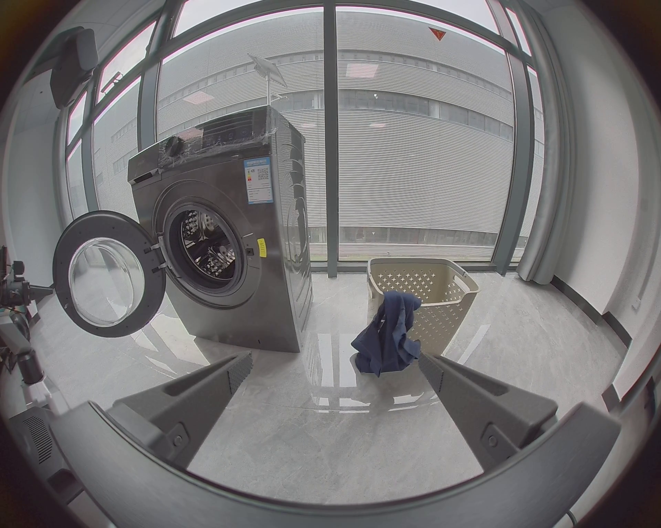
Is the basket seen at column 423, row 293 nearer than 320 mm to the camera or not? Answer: no
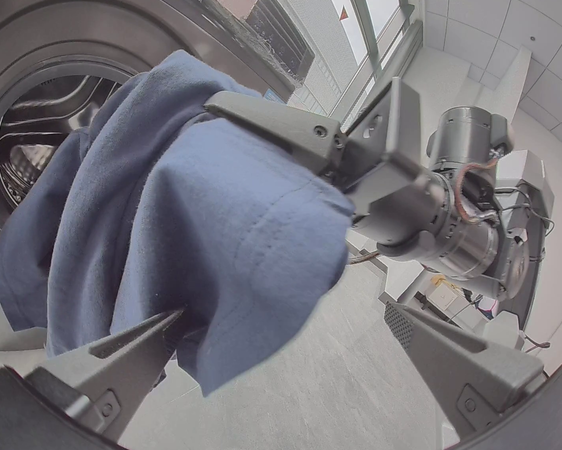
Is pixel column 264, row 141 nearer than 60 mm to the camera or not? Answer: no
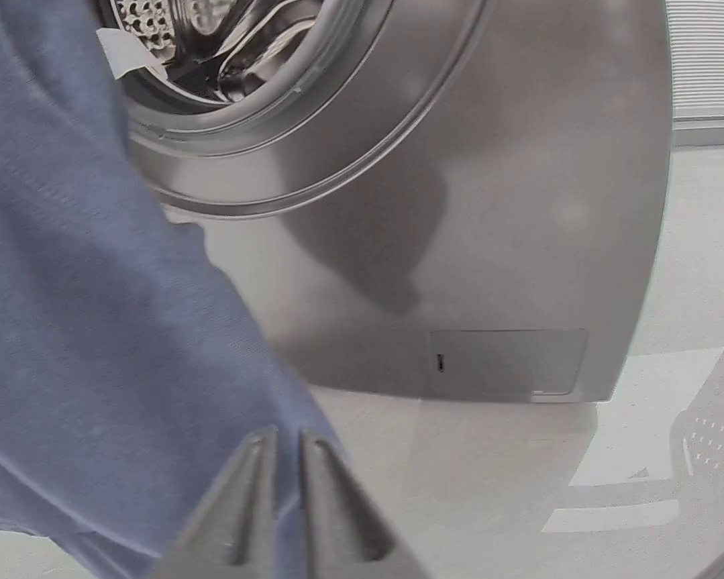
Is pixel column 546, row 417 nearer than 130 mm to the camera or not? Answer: no
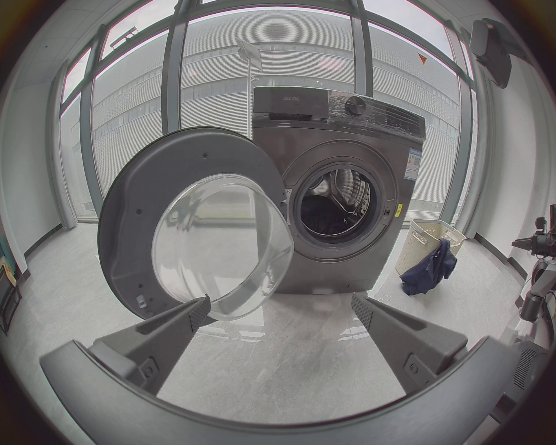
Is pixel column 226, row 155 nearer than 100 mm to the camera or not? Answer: no
